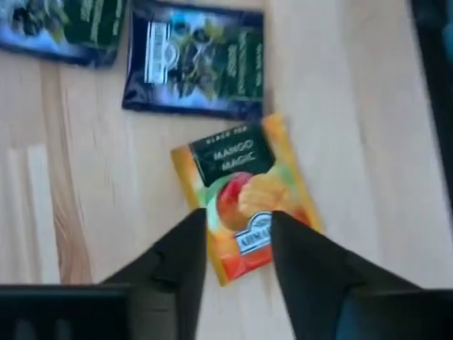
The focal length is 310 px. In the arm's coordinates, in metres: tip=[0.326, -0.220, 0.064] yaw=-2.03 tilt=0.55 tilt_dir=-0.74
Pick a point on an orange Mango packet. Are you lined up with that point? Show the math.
Orange Mango packet: at (243, 193)
Going straight down, the gripper lands at: (221, 226)
Offset right in the picture ≈ 0.010 m
Offset up in the picture ≈ 0.017 m
Picture right, in the arm's axes = (cos(yaw), sin(yaw)) = (cos(-2.03), sin(-2.03)) = (-0.443, -0.896)
Picture up, in the arm's axes = (-sin(yaw), cos(yaw)) = (0.896, -0.443)
Move = offset right × picture right + offset up × picture up = 0.010 × (-0.443, -0.896) + 0.017 × (0.896, -0.443) = (0.011, -0.016) m
Target = tip + move = (0.326, -0.220) + (0.011, -0.016) = (0.337, -0.236) m
Distance to move = √(0.011² + (-0.016)²) = 0.019 m
Lined up (within 0.02 m)? 0.019 < 0.02, so yes
